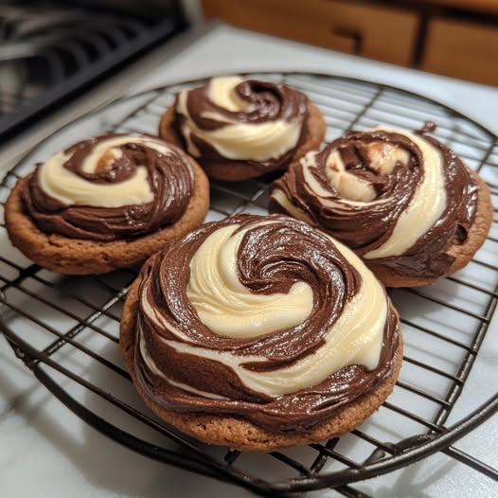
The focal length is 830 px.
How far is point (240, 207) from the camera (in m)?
0.36
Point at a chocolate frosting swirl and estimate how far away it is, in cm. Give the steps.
Location: (273, 351)
Opposite edges: (136, 340), (396, 315)
Size in pixels = √((396 − 136)² + (340 − 315)²) = 261 px
Actual size ≈ 8.3 cm
Distance = focal length × actual size / size in pixels = 830 × 8.3 / 261 = 26.4 cm
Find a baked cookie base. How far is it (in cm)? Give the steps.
Location: (239, 425)
Opposite edges: (133, 378), (358, 425)
Size in pixels = √((358 − 133)² + (425 − 378)²) = 230 px
Actual size ≈ 7.1 cm
Distance = focal length × actual size / size in pixels = 830 × 7.1 / 230 = 25.6 cm
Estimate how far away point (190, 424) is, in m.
0.26
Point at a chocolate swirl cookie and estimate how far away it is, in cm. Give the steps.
Location: (260, 334)
Opposite edges: (122, 317), (400, 353)
Size in pixels = √((400 − 122)² + (353 − 317)²) = 280 px
Actual size ≈ 8.9 cm
Distance = focal length × actual size / size in pixels = 830 × 8.9 / 280 = 26.4 cm
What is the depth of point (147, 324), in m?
0.27
